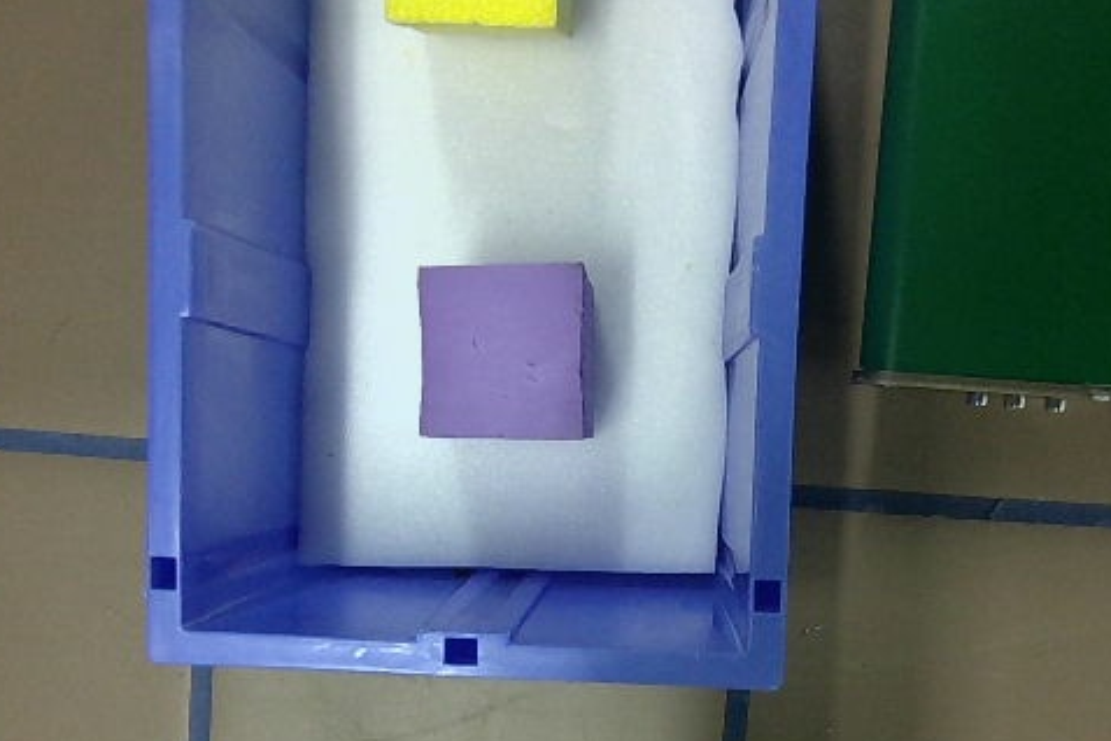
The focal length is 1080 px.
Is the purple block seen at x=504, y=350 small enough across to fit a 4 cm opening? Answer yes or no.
No.

